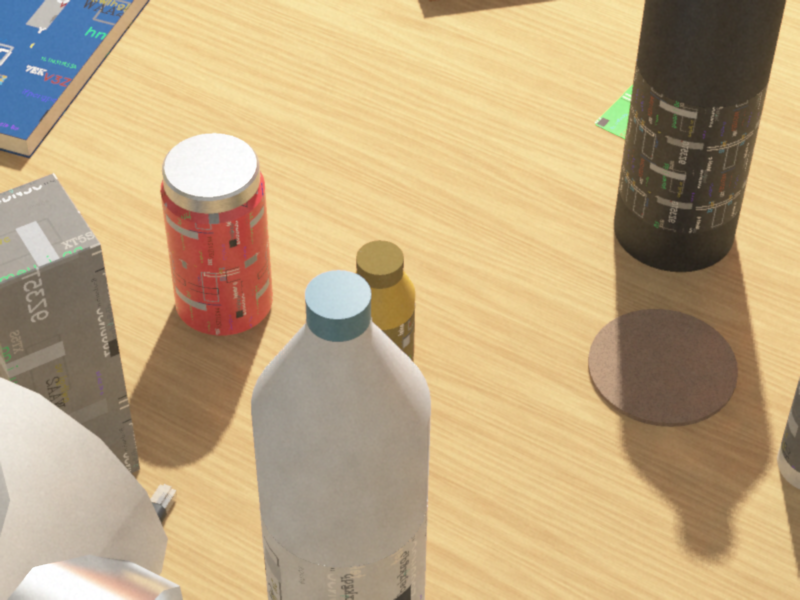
Could a parallel gripper set to 20cm close around the coaster?
Answer:
Yes
Any idea how wide the jar is, in centimeters? A rough figure will do. Leave out the unit.
Answer:
6
Would you say the box at pixel (61, 314) or the bottle at pixel (342, 455) is farther from the camera?
Answer:
box
